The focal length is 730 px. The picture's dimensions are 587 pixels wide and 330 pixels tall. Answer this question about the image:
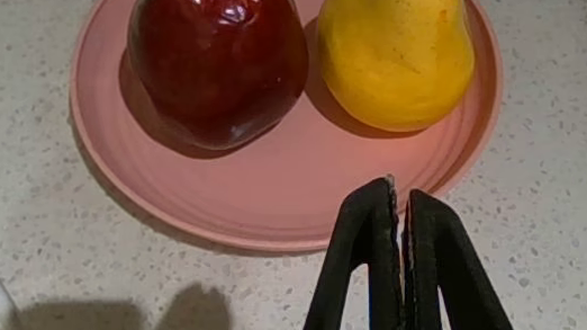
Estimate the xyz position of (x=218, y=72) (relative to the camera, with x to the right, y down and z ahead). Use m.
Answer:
(-0.028, -0.034, 0.287)

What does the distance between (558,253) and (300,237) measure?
11.4 centimetres

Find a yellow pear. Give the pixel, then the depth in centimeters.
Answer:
(395, 38), 29.9 centimeters

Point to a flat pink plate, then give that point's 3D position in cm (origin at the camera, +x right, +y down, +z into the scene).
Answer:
(272, 196), at (-0.9, 1.5, 32.7)

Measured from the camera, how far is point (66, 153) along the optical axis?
0.34m

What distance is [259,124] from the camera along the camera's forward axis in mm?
314

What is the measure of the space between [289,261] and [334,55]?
9.0 centimetres

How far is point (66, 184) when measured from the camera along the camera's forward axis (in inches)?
13.13

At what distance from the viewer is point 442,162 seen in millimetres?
333

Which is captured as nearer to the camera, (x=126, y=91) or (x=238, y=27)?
(x=238, y=27)

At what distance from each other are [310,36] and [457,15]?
0.09m

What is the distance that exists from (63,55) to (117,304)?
140 mm

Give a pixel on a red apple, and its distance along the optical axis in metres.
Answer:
[215, 38], 0.282 metres

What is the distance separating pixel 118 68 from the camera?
356 mm

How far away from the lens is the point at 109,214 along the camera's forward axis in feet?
1.07

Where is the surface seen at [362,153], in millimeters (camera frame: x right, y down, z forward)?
(32, -4, 340)

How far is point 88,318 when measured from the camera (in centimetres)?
29.7

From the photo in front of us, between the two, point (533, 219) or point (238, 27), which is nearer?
point (238, 27)

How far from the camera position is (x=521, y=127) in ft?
1.17
